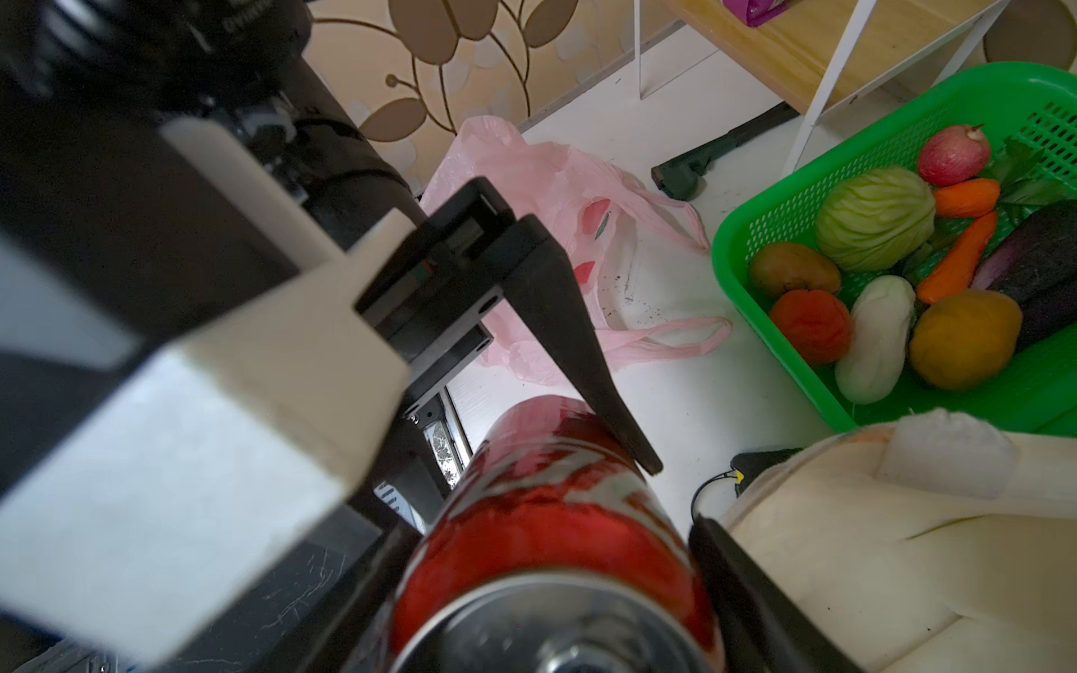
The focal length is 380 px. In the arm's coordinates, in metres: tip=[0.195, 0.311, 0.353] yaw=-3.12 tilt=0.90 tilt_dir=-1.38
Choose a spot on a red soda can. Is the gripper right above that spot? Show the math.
Red soda can: at (551, 578)
Going straight down, the gripper lands at: (548, 542)
Offset right in the picture ≈ 0.009 m
Offset up in the picture ≈ -0.001 m
Picture right, in the arm's axes = (cos(yaw), sin(yaw)) = (cos(-3.12), sin(-3.12)) = (-1.000, -0.022)
Picture up, in the arm's axes = (-sin(yaw), cos(yaw)) = (0.022, -1.000)
Move = offset right · picture right + offset up · picture up = 0.009 · (-1.000, -0.022) + (-0.001) · (0.022, -1.000) = (-0.009, 0.001) m
Target = tip + move = (0.195, 0.311) + (-0.009, 0.001) = (0.186, 0.312) m
Length of the move = √((-0.009)² + 0.001²) = 0.009 m
Lined up (within 0.02 m)? 0.009 < 0.02, so yes
